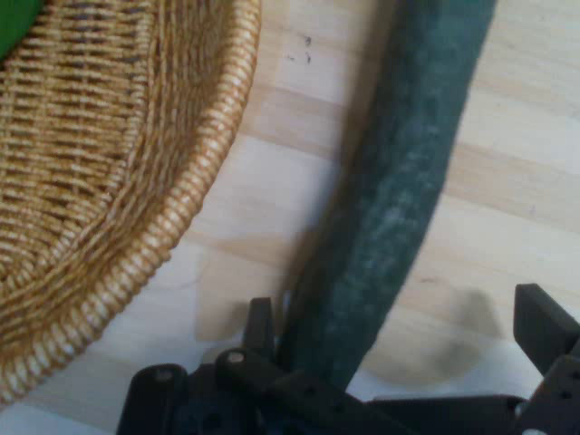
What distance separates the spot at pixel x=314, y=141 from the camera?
It's about 8.6 inches away.

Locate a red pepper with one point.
I can't answer that: there isn't a red pepper in the photo.

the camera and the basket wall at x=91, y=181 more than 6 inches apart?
Yep

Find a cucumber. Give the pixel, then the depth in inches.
x=399, y=209, 6.9 inches

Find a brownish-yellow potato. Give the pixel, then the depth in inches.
I can't spot any brownish-yellow potato.

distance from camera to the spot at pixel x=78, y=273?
7.5 inches from the camera.

